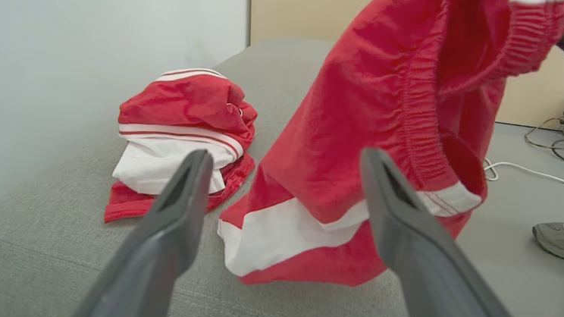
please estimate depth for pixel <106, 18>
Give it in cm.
79.5cm.
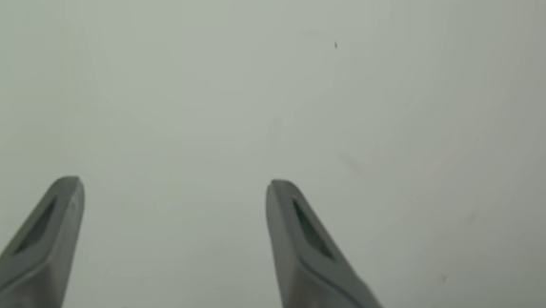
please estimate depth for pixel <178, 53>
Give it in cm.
62.7cm.
